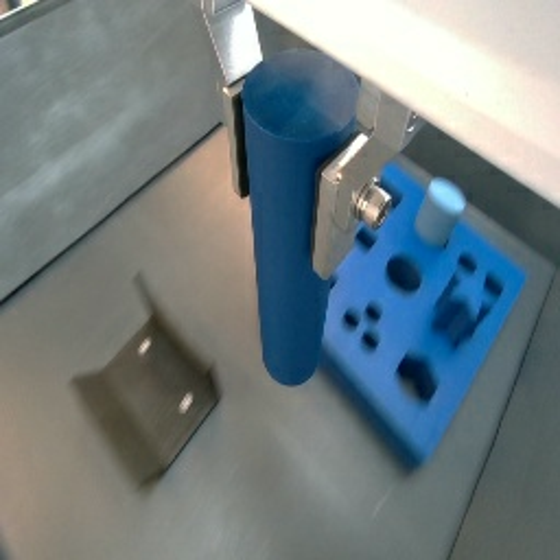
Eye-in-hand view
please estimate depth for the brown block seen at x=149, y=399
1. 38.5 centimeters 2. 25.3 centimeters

1

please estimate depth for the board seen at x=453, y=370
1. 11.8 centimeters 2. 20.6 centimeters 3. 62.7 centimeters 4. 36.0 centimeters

4

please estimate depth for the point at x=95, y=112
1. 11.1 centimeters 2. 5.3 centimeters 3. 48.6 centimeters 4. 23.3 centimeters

3

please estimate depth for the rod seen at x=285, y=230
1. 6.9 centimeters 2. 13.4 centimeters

2

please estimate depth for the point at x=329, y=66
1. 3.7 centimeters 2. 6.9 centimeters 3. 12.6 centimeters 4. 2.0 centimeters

3

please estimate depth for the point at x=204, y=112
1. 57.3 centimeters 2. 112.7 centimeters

1

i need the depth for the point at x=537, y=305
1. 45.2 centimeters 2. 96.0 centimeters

1

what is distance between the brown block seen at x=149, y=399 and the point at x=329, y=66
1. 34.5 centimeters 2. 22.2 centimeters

1

